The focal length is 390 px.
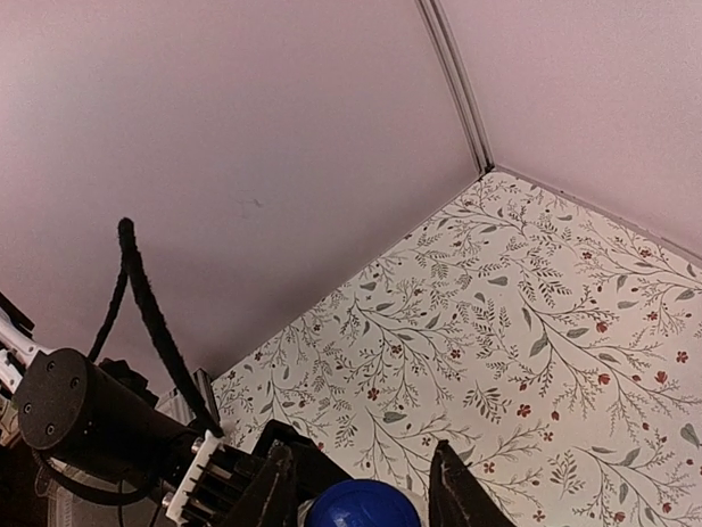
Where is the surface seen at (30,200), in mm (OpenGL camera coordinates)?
(-492, 95, -449)

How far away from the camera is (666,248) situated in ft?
1.44

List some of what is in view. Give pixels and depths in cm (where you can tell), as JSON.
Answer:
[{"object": "bright blue cap", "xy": [363, 512], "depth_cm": 8.4}, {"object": "black cable", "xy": [149, 321]}]

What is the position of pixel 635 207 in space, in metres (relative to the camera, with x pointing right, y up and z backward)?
(0.442, 0.087, -0.488)

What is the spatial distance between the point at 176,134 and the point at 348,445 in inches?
19.99

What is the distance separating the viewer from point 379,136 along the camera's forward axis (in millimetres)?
674

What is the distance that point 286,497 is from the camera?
0.260ft

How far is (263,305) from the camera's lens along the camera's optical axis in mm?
723

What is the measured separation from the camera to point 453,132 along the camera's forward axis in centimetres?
73.9

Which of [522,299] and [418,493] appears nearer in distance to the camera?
[418,493]

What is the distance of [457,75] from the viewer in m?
0.66

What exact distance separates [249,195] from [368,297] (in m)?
0.26

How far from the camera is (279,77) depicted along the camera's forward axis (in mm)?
552

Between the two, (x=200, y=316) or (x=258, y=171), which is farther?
(x=200, y=316)

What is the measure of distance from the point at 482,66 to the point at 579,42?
224 mm

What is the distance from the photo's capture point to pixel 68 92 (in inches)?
16.43

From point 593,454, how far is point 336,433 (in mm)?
331

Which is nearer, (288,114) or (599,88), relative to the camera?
(599,88)
